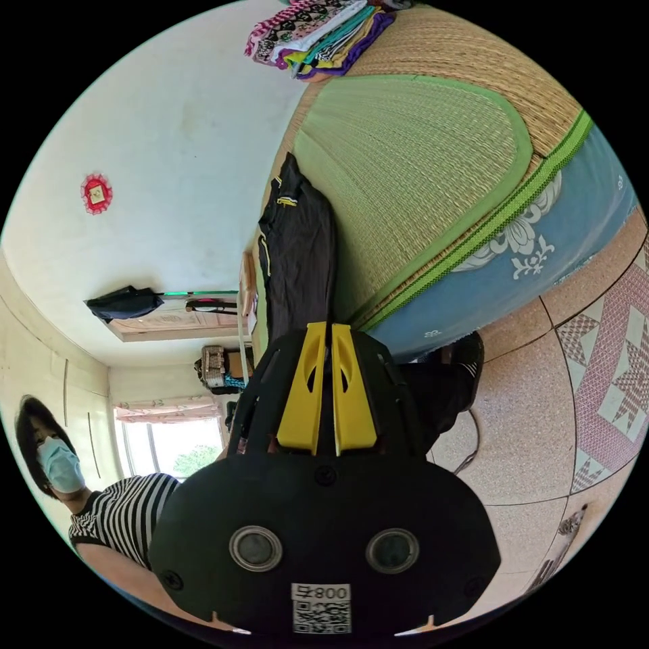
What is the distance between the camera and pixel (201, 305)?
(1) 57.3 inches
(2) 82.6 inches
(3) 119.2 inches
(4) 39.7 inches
1
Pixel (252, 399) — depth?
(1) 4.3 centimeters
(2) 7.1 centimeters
2
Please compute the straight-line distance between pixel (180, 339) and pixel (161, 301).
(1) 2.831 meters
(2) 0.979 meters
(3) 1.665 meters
2
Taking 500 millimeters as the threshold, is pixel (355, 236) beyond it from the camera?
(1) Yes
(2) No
2
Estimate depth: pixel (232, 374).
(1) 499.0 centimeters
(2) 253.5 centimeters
2
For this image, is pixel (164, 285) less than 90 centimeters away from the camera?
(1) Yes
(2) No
2
